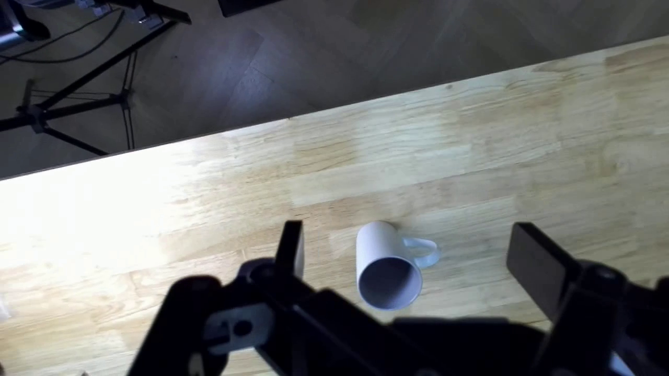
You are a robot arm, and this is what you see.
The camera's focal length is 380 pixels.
What's the z-distance of the upright cup near (381,249) from the camera?
(a) 255 millimeters
(b) 507 millimeters
Answer: (b)
Tell me which of the spot at (110,204) and the spot at (158,123) sits nearer to the lens.
(a) the spot at (158,123)
(b) the spot at (110,204)
Answer: (b)
Going by depth from the camera, is the spot at (421,62) the nearer one relative to the spot at (132,195)?
(a) No
(b) Yes
Answer: (a)
For this image, determine the depth of the spot at (209,351).
(a) 49 millimeters
(b) 100 millimeters
(c) 24 millimeters
(d) 12 millimeters
Answer: (b)
